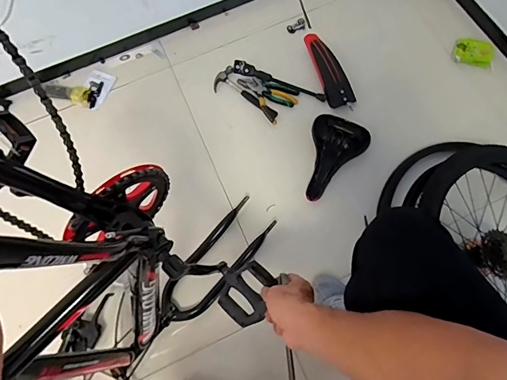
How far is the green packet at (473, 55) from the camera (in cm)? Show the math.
Endpoints: (453, 48), (494, 57)
Actual size ≈ 12.5 cm
Size in pixels = √((494 − 453)² + (57 − 48)²) = 42 px
Focal length ≈ 390 px
Distance from the camera = focal length × actual size ÷ size in pixels = 390 × 12.5 ÷ 42 = 116.1 cm
